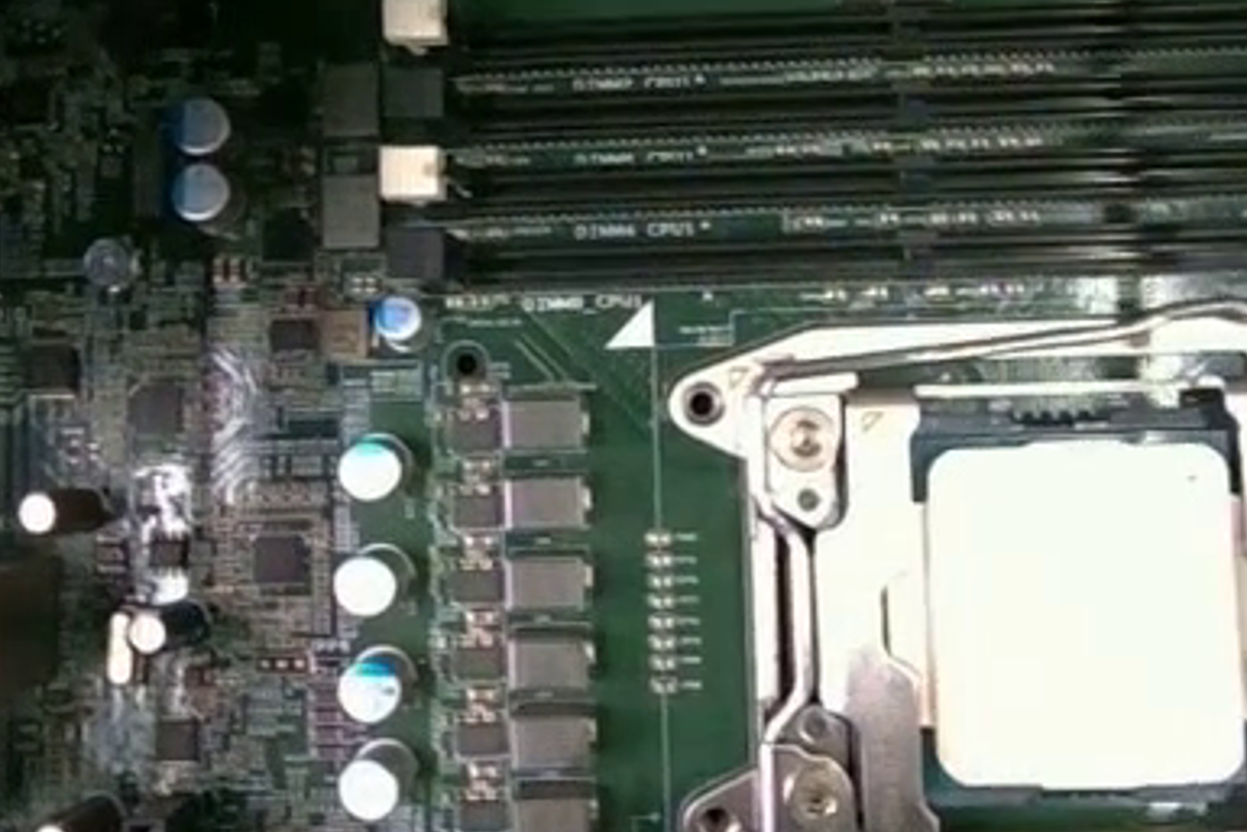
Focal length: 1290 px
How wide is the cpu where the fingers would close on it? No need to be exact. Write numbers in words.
thirty-nine millimetres

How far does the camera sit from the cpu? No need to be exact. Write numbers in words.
one hundred sixty-two millimetres

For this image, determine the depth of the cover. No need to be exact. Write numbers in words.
one hundred sixty-six millimetres

